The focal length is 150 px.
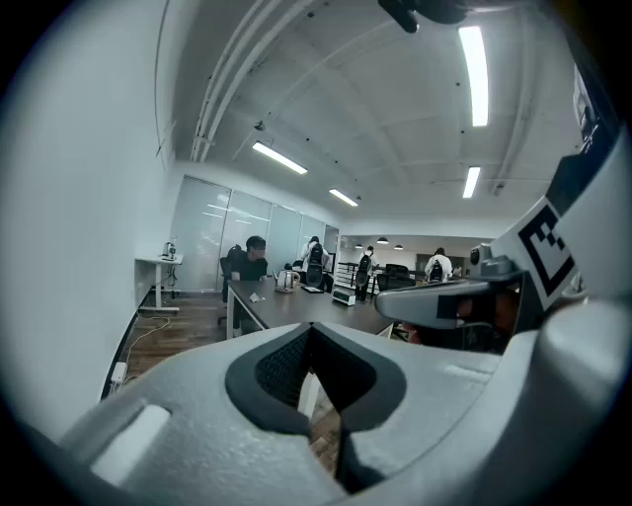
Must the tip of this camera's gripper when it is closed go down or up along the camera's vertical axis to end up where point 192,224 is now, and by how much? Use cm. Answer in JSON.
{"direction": "up", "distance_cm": 56.8}

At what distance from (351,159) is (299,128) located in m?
1.594

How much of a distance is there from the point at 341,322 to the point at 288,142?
362.0 cm

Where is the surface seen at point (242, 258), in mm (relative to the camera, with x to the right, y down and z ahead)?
(-834, 102, 1692)

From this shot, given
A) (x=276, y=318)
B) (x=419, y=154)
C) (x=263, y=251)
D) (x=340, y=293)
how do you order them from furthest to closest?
(x=419, y=154)
(x=263, y=251)
(x=340, y=293)
(x=276, y=318)

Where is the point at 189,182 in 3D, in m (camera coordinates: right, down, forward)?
(-2.543, -1.399, 2.419)

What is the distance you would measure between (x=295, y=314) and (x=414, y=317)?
2.467 feet

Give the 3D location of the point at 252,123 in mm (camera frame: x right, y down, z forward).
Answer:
(-1190, -2524, 2325)

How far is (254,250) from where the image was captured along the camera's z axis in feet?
5.533

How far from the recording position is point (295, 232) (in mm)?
4490

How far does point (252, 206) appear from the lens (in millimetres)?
3489

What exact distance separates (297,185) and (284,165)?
29.80 inches

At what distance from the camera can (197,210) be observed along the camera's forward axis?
8.561ft

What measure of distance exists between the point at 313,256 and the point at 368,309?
188.2cm

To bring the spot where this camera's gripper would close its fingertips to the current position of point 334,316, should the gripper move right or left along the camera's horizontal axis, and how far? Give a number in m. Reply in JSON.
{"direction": "right", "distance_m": 0.119}

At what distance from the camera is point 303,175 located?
4354mm

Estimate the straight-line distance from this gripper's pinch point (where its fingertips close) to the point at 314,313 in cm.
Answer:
78.7

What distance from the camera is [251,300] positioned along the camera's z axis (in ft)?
2.869

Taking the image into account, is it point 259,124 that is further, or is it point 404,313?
point 259,124

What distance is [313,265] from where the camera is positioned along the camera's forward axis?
2.793m

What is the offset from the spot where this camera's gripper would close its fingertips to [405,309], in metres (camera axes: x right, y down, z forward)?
(0.074, -0.001, 0.004)

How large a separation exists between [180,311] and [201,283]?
1.125m

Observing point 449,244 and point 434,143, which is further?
point 449,244

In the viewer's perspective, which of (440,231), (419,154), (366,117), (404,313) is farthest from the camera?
(440,231)

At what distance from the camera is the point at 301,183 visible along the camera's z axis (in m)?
4.486

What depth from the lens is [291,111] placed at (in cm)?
228.7

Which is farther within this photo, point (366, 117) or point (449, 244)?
point (449, 244)
